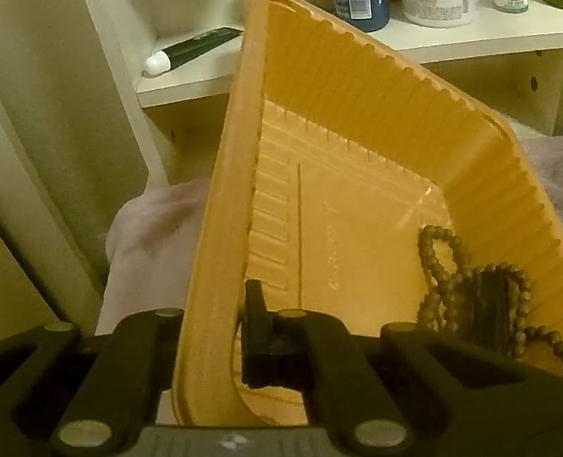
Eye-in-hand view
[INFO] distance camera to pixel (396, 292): 27 cm
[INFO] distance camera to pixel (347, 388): 8 cm
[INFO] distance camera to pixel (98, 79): 43 cm
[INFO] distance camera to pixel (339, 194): 30 cm
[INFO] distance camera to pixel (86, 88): 44 cm
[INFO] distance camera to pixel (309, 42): 29 cm
